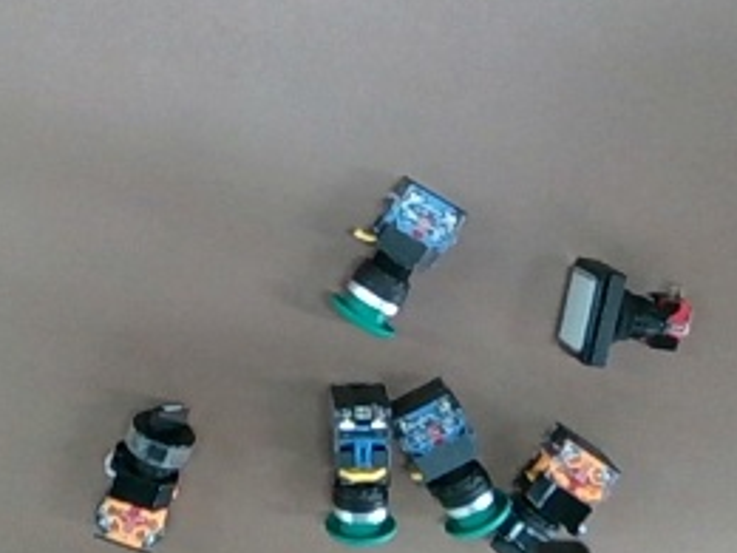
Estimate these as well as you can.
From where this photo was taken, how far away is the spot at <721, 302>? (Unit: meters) I'd say 0.606 m.
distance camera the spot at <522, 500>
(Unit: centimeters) About 60.3 cm from the camera.
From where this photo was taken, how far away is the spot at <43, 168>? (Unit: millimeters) About 553 mm.
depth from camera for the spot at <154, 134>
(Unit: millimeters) 554 mm or so.
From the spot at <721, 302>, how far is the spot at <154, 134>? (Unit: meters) That's roughly 0.315 m.
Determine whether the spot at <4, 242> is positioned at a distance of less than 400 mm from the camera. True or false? False.
